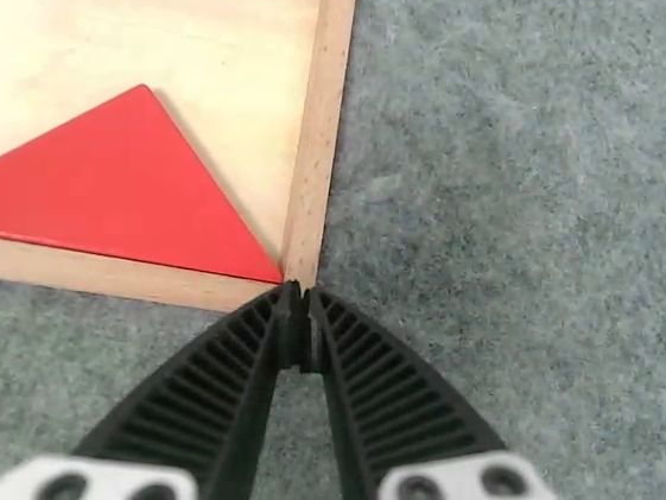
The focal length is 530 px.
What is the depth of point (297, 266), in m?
0.16
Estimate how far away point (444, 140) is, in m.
0.19
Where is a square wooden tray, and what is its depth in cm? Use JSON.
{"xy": [325, 108], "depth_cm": 17.7}
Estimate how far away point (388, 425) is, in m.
0.09
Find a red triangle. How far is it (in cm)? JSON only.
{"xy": [118, 184], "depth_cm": 14.5}
